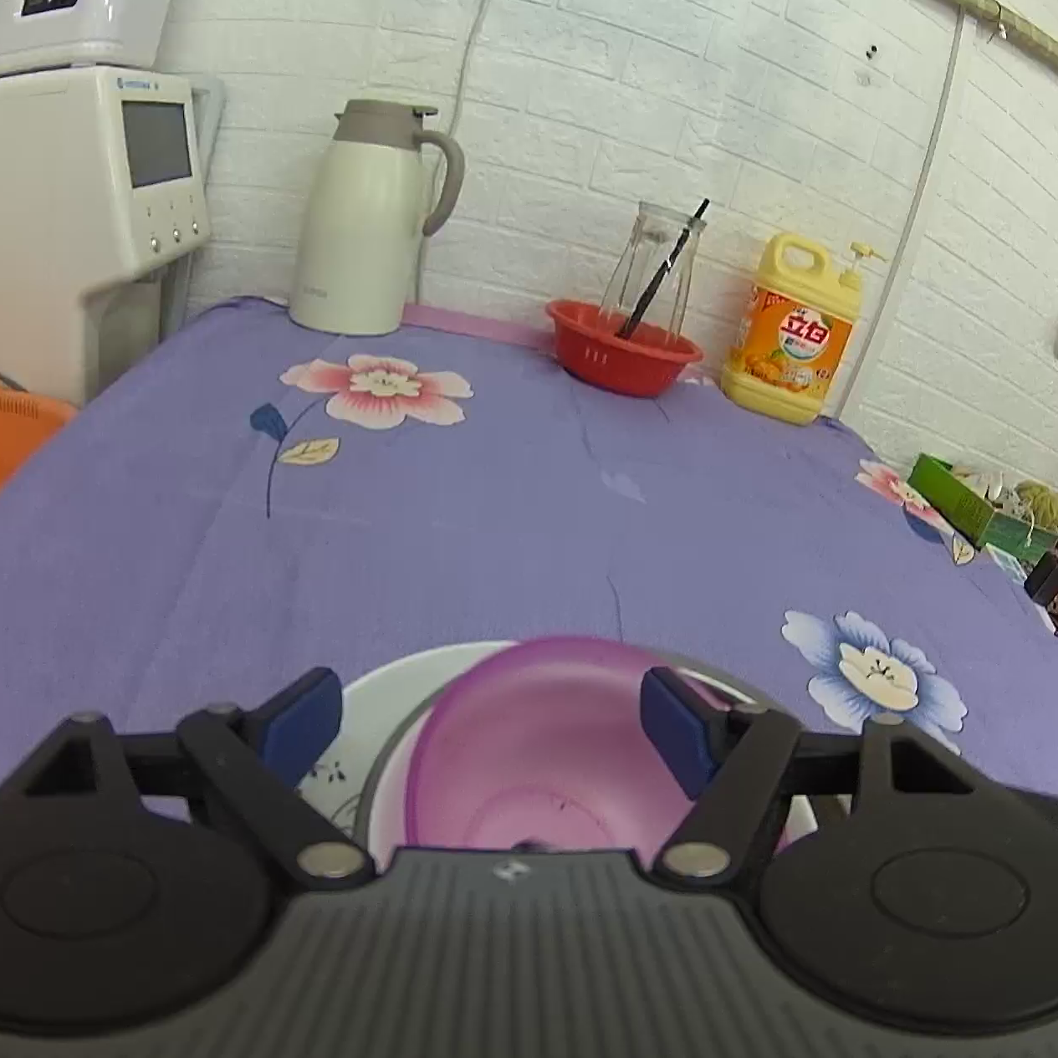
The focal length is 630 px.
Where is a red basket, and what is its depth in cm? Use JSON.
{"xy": [639, 369], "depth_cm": 62.7}
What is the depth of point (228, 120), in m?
0.58
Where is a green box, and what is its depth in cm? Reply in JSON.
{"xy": [950, 497], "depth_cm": 87.2}
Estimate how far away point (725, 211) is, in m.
0.71
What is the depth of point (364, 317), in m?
0.62
